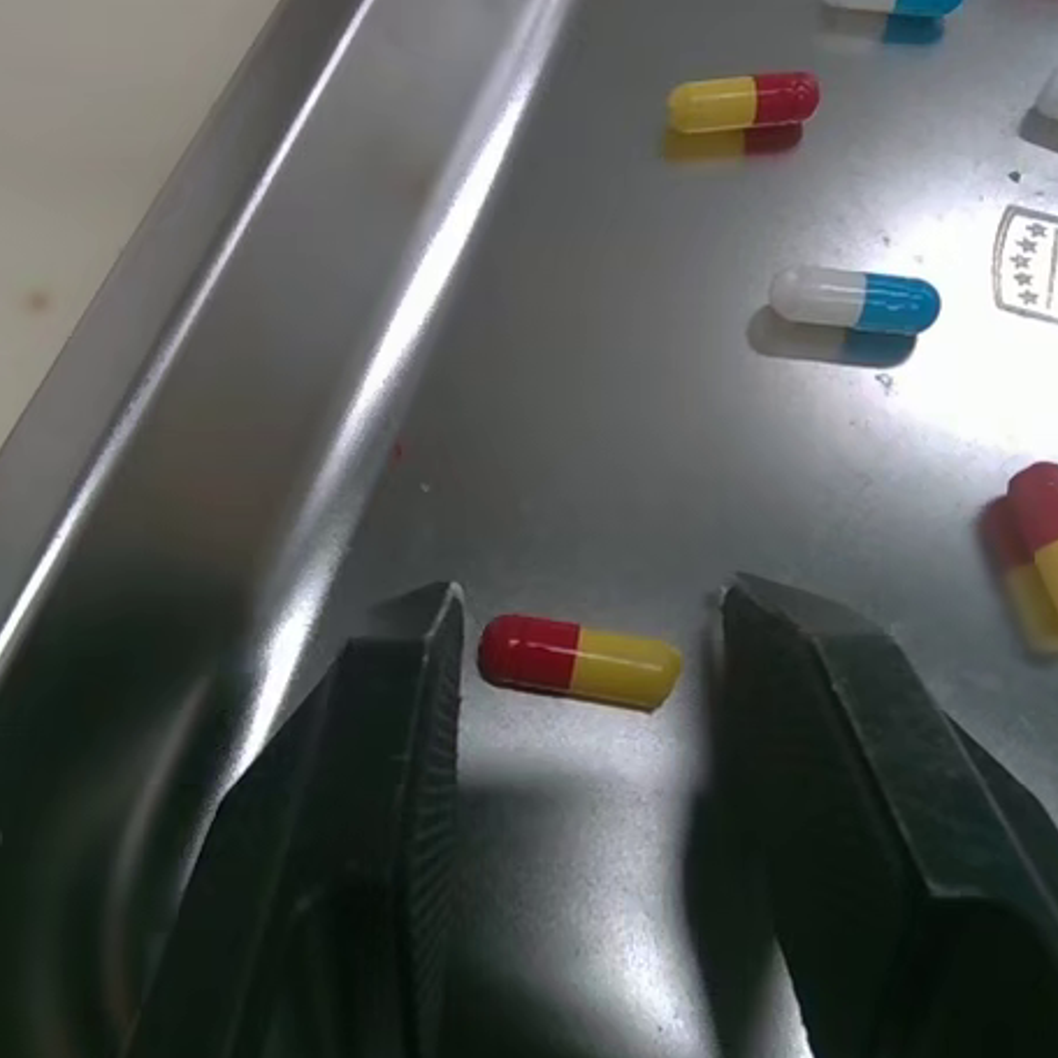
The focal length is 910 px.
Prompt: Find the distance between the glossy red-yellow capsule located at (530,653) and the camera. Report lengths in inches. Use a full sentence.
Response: The z-distance from the camera to the glossy red-yellow capsule located at (530,653) is 3.9 in.

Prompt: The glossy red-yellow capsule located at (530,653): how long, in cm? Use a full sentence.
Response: Based on the photo, the length of the glossy red-yellow capsule located at (530,653) is estimated at 2.2 cm.

